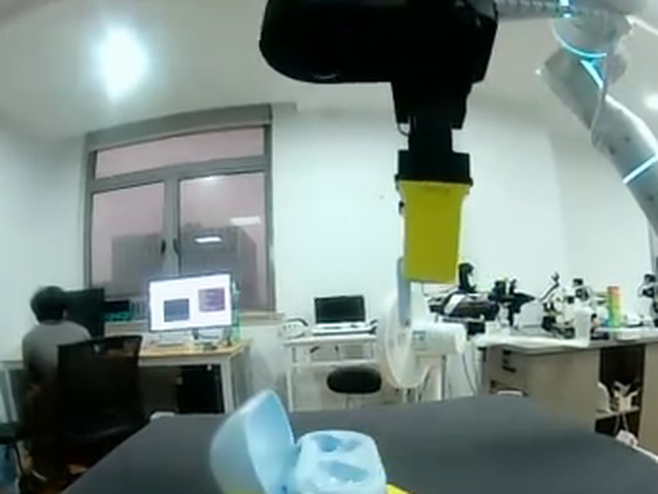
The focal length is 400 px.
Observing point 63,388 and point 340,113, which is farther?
point 340,113

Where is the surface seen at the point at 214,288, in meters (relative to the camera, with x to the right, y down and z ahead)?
(-0.688, 0.236, 2.345)

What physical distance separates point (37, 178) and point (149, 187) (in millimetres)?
963

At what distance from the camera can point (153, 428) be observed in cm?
57.1

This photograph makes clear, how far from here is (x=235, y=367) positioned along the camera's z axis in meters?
2.303

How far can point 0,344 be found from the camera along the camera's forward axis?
1887mm

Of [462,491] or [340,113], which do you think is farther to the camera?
[340,113]

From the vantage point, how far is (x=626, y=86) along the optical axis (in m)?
2.131

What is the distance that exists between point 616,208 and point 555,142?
77.3 centimetres

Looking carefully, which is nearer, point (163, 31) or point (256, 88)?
point (163, 31)

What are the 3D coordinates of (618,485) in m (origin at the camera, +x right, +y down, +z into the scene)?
(0.286, 0.211, 0.261)

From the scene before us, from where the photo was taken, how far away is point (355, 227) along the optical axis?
283.0 centimetres

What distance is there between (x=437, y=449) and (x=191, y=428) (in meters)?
0.391

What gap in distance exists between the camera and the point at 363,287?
2754 mm

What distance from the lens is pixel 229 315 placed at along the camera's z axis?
7.571ft

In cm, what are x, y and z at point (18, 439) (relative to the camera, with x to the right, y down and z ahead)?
(-157.5, 84.0, 137.9)

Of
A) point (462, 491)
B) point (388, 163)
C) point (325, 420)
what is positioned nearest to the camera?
point (462, 491)

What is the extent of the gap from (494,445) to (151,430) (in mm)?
529

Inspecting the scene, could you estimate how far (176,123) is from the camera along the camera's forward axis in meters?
2.931

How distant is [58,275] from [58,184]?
0.776 m

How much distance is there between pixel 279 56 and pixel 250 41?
7.446ft

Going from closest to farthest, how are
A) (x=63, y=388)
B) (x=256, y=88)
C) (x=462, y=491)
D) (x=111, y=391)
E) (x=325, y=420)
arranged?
(x=462, y=491)
(x=325, y=420)
(x=63, y=388)
(x=111, y=391)
(x=256, y=88)

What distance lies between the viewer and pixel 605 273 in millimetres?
2692
